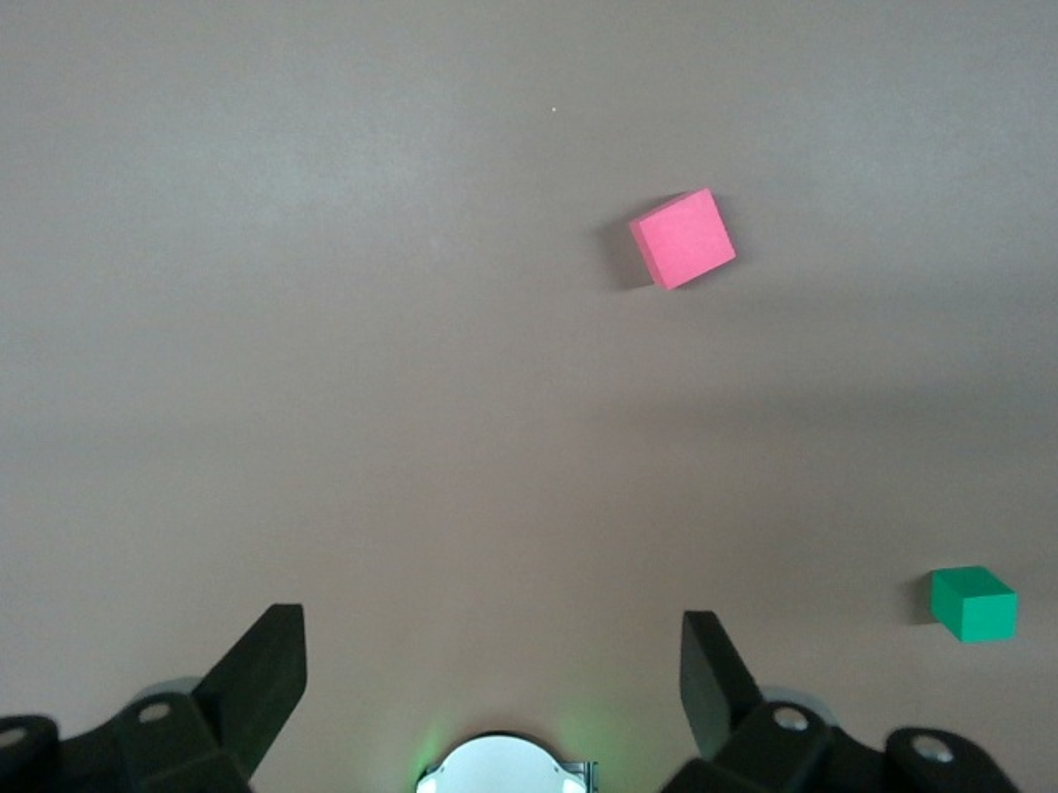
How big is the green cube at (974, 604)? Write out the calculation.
Physical span ≈ 7.1 cm
Opposite edges: (974, 567), (974, 641)
Span in pixels = 641 - 567 = 74 px
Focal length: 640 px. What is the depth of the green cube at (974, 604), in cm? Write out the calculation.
Distance = focal length · physical span / span in pixels = 640 · 7.1 / 74 = 61.4 cm
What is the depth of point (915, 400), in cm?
59.2
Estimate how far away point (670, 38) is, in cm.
51.3
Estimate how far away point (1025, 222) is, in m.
0.548
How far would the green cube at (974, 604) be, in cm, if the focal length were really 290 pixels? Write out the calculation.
Distance = focal length · physical span / span in pixels = 290 · 7.1 / 74 = 27.8 cm
